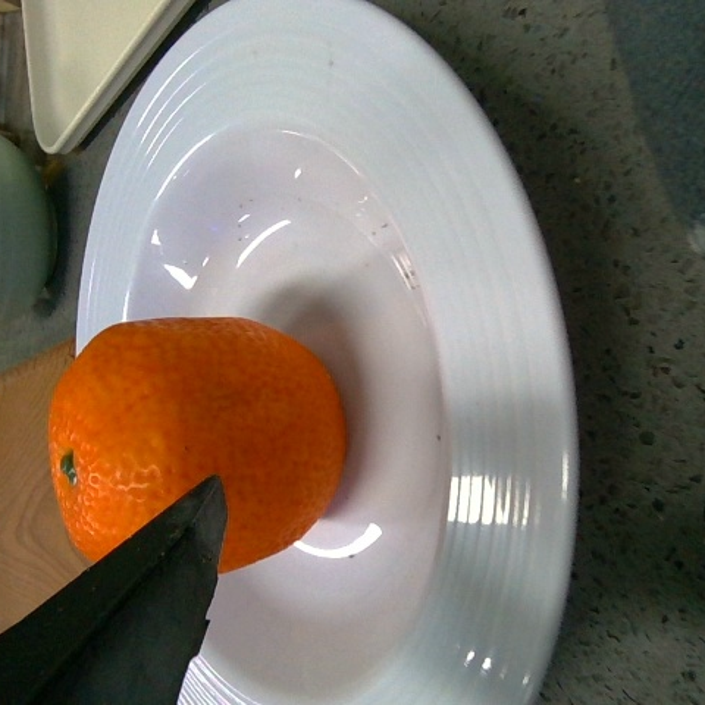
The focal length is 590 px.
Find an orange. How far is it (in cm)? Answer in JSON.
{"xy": [200, 439], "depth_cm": 12.6}
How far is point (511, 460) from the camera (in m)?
0.101
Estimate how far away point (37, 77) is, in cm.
33.5
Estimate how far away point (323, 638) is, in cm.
15.8
